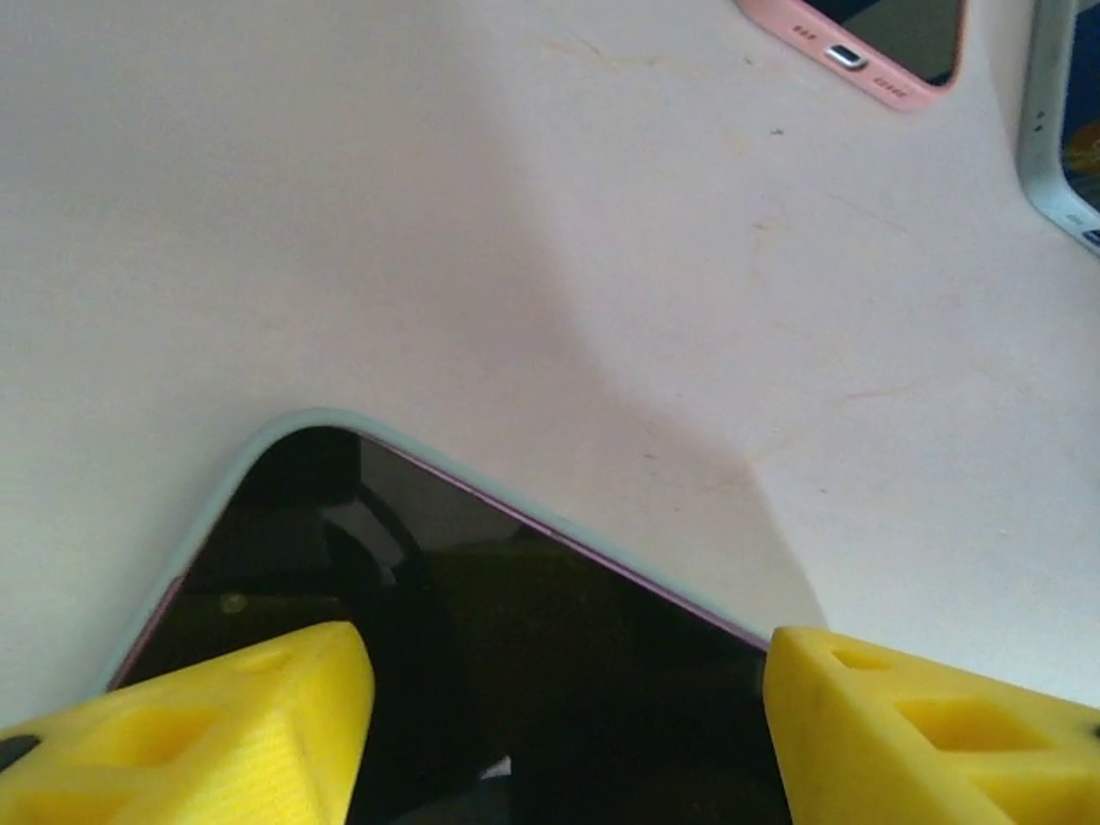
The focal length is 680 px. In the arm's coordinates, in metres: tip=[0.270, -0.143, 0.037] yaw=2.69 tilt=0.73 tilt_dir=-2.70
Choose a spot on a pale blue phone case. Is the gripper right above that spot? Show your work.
Pale blue phone case: pixel (293, 423)
Going straight down, the gripper lands at: (499, 633)
Offset right in the picture ≈ -0.032 m
Offset up in the picture ≈ 0.034 m
Picture right, in the arm's axes = (cos(yaw), sin(yaw)) = (cos(2.69), sin(2.69)) = (-0.900, 0.436)
Picture up, in the arm's axes = (-sin(yaw), cos(yaw)) = (-0.436, -0.900)
Move = offset right × picture right + offset up × picture up = -0.032 × (-0.900, 0.436) + 0.034 × (-0.436, -0.900) = (0.014, -0.045) m
New position = tip + move = (0.270, -0.143) + (0.014, -0.045) = (0.284, -0.188) m
Length of the move = √(0.014² + (-0.045)²) = 0.047 m
Lined up (within 0.02 m)? 0.047 ≥ 0.02, so no
